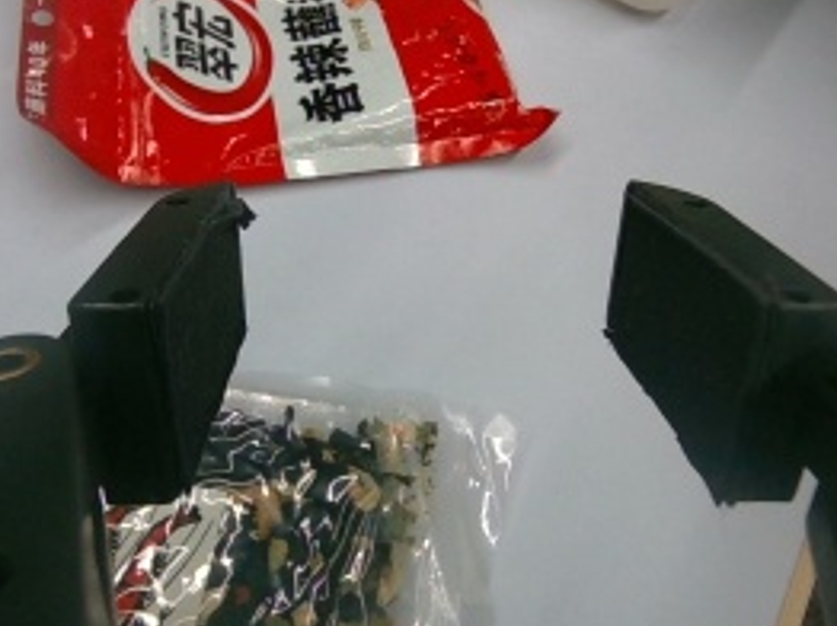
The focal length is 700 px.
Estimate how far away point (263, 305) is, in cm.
25.6
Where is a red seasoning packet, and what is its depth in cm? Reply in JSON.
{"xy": [234, 62], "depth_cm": 31.3}
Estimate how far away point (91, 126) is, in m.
0.27
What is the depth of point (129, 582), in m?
0.18
